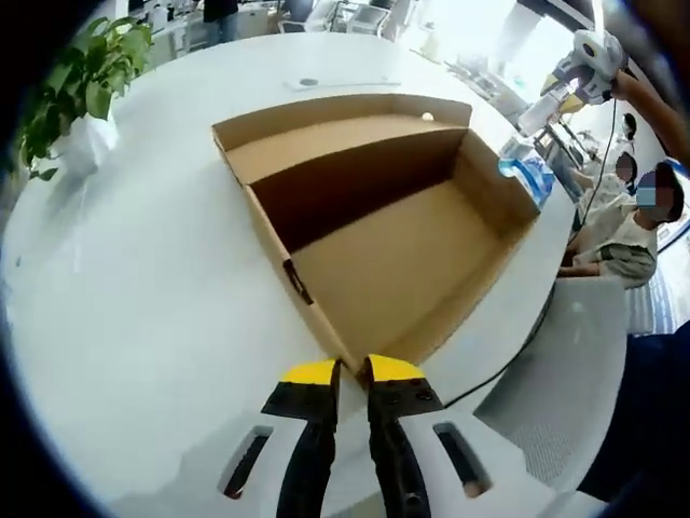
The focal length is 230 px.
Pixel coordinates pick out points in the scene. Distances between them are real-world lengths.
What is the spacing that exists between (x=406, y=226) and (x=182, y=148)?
1.113 feet

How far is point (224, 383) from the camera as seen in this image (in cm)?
15.4

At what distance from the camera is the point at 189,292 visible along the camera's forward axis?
0.577ft

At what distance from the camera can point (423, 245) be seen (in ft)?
0.83

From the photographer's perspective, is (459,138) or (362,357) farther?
(459,138)

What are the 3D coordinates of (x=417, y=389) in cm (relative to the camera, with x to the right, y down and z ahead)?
(2.5, 5.1, 7.6)

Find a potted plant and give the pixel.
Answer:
(76, 76)

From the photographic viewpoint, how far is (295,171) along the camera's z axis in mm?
154

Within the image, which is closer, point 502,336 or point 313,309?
point 313,309

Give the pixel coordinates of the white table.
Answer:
(129, 313)

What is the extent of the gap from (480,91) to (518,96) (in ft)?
2.07

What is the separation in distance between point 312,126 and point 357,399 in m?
0.32

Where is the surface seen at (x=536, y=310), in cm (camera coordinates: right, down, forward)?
(28.8, 8.3, 26.6)

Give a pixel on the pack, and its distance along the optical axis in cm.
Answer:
[525,178], 35.8 cm

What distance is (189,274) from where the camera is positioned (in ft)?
0.60

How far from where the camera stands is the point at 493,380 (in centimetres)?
20.8

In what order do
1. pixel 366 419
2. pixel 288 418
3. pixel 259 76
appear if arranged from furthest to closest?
pixel 259 76
pixel 366 419
pixel 288 418

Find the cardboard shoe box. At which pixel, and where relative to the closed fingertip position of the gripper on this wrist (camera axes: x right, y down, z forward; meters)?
(399,248), offset (0.052, -0.060, 0.120)

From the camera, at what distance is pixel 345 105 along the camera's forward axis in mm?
285

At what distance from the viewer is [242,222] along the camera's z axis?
0.22 metres

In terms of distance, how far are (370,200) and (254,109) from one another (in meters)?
0.26
